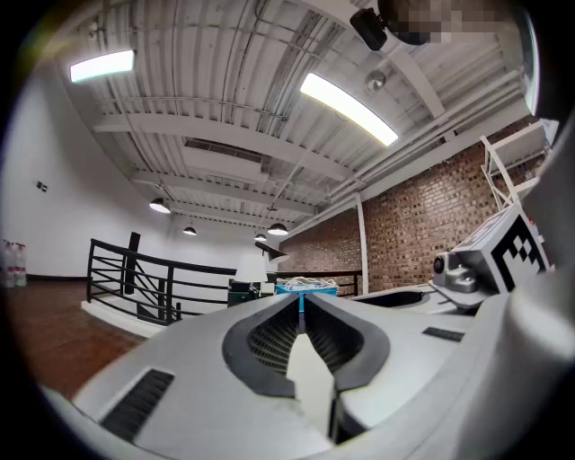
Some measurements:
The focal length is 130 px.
camera-to-spot at (375,145) distance ... 1.77 m
viewer distance to the spot at (345,223) ... 2.86 m
distance from camera to the spot at (331,110) ... 1.37 m
